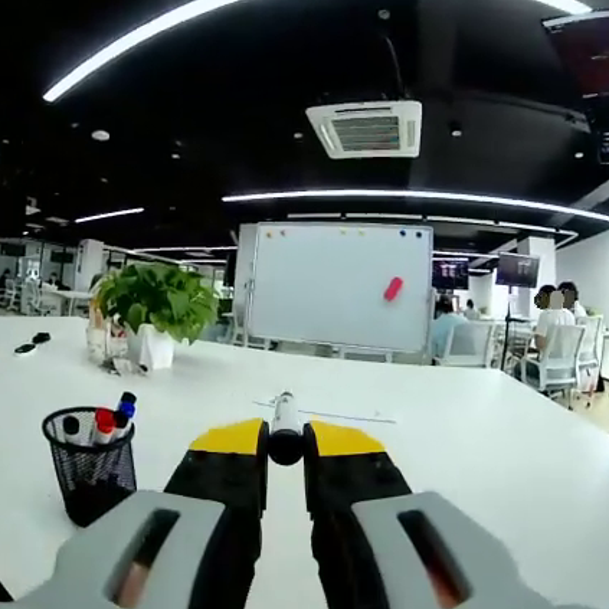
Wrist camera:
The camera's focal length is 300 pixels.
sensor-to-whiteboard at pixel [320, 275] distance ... 146.3 centimeters
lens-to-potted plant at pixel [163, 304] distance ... 73.6 centimeters
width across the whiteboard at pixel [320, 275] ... 57.7 centimeters
